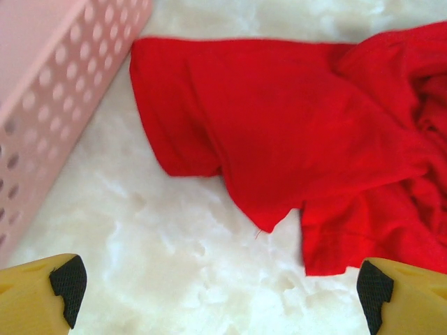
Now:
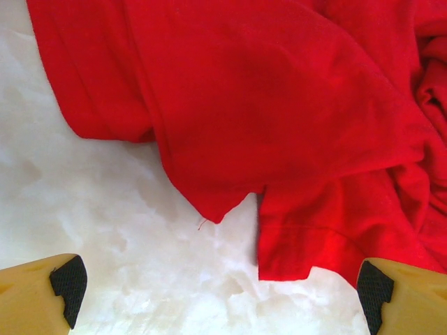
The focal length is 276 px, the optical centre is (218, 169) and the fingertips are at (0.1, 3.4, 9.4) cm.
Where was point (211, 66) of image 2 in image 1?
[256, 119]
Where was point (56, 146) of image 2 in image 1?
[154, 183]
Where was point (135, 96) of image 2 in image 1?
[205, 144]
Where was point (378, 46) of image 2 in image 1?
[378, 92]
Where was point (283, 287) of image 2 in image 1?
[326, 284]
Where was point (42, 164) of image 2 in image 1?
[146, 196]
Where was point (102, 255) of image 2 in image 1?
[188, 258]
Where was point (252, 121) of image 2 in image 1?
[289, 155]
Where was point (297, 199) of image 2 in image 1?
[330, 212]
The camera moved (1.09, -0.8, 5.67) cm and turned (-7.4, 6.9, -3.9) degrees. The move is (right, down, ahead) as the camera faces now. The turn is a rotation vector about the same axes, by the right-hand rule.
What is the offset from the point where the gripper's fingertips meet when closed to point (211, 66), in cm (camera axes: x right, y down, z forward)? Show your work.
In image 1: (256, 119)
Lens distortion: small
With the camera's turn undone = (256, 119) rotated by (7.4, -6.9, 3.9) degrees = (228, 83)
Shift in x = 228 - 211 = 17 px
Pixels from centre = 228 - 218 = 10 px
Depth = (focal length * move right - pixels from centre * move ahead) / shift = (276 * 1.09 - 10 * 5.67) / 17 = (300.84 - 56.7) / 17 = 244.14 / 17 = 14.4 cm
Right of the camera = (x - centre x) * depth / focal length = (211 - 218) * 14.4 / 276 = -0.4 cm
Down from the camera = (y - centre y) * depth / focal length = (66 - 169) * 14.4 / 276 = -5.4 cm
From the fingertips = (right, down, depth) - fingertips = (-0.4, -5.4, 14.4) - (0.1, 3.4, 9.4) = (-0.5, -8.8, 5.0) cm
Would closing now pinch that exact spot? no
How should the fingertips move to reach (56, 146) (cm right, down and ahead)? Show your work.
In image 1: (154, 183)
Lens distortion: small
With the camera's turn undone = (154, 183) rotated by (7.4, -6.9, 3.9) degrees = (118, 141)
Shift in x = 118 - 56 = 62 px
Pixels from centre = 118 - 218 = -100 px
Depth = (focal length * move right - pixels from centre * move ahead) / shift = (276 * 1.09 - (-100) * 5.67) / 62 = (300.84 - (-567)) / 62 = 867.84 / 62 = 14.0 cm
Right of the camera ≈ -8.4 cm
Down from the camera ≈ -1.2 cm
From the fingertips = (right, down, depth) - fingertips = (-8.4, -1.2, 14.0) - (0.1, 3.4, 9.4) = (-8.5, -4.6, 4.6) cm
Would closing now pinch that exact spot? no
